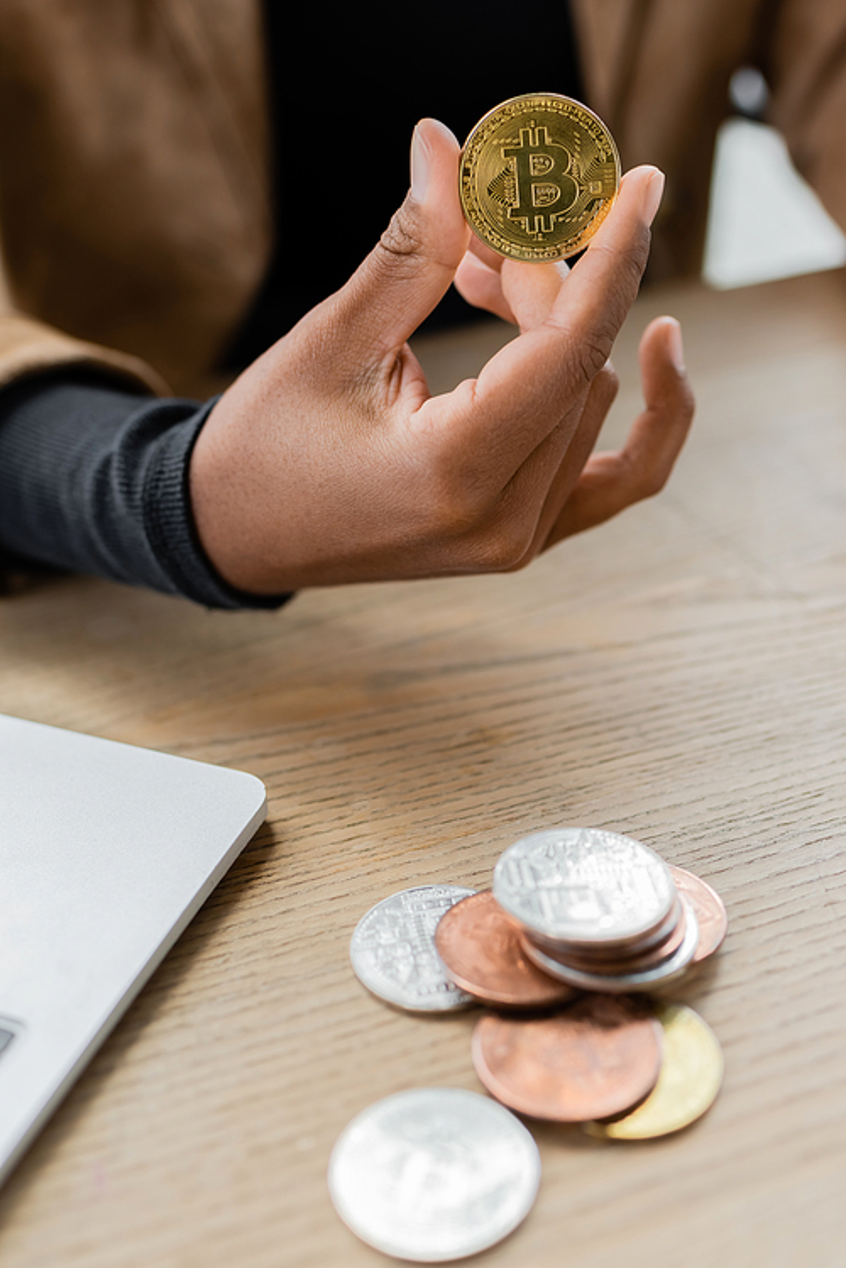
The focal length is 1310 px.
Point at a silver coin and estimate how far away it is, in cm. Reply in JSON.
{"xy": [433, 1174], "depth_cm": 24.7}
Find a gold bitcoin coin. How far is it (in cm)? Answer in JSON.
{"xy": [538, 176], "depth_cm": 31.5}
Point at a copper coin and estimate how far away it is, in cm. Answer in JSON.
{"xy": [571, 1058], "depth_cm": 26.4}
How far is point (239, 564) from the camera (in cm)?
38.4
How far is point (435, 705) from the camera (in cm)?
37.7
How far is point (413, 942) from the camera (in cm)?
29.3
